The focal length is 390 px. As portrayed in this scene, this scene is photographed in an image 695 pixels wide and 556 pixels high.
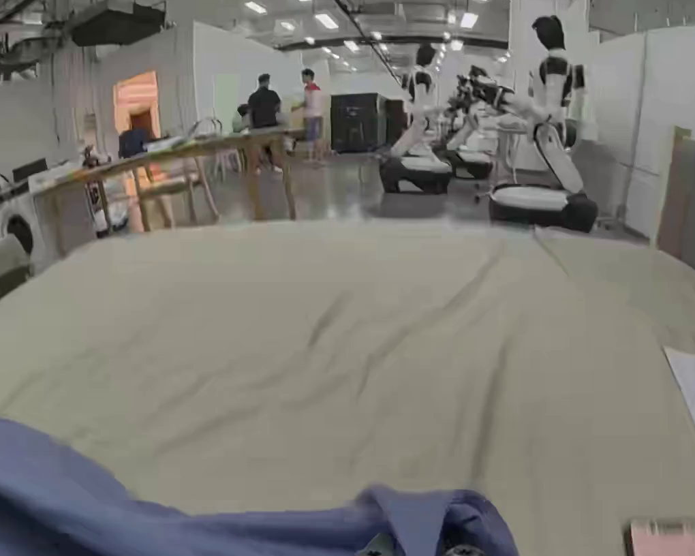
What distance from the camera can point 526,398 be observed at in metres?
0.361

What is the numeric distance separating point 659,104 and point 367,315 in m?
3.039

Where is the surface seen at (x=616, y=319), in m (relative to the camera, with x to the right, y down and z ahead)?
(0.415, 0.047, 0.501)

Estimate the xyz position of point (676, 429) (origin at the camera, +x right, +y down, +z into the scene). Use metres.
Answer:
(0.347, 0.144, 0.282)

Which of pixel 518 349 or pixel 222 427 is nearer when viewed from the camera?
pixel 222 427

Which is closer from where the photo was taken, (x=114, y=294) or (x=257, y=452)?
(x=257, y=452)

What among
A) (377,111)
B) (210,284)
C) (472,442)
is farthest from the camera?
(377,111)

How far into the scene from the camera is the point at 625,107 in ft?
8.318

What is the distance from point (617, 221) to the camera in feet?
9.001

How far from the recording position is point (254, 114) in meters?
5.873

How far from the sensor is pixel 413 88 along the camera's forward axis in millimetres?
3411

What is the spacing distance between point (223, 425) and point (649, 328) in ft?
2.000

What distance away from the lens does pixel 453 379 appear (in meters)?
0.405

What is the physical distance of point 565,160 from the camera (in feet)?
7.080

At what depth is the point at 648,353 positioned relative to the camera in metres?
0.412

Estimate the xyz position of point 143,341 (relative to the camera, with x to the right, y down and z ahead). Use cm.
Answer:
(-32.2, 8.2, 55.5)

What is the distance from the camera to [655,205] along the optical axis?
7.395 feet

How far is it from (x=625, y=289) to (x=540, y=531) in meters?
0.568

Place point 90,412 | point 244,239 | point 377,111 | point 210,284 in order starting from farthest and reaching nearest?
point 377,111, point 244,239, point 210,284, point 90,412

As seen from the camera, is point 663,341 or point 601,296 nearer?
point 663,341

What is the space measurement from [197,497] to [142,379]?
0.228m

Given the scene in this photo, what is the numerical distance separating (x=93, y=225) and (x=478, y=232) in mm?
2975

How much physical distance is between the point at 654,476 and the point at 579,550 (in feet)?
0.395
